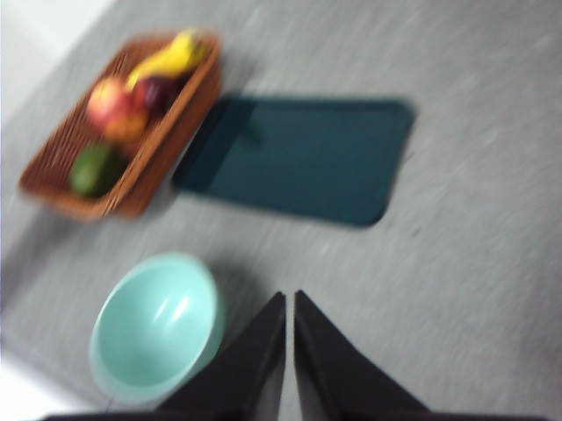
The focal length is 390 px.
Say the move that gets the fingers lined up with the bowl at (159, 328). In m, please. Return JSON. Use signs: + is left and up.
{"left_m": 0.125, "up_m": -0.176}
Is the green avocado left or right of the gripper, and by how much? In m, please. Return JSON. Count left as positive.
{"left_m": 0.231}
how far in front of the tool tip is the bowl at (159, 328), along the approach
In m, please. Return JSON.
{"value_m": 0.214}
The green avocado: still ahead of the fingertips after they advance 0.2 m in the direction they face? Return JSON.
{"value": true}
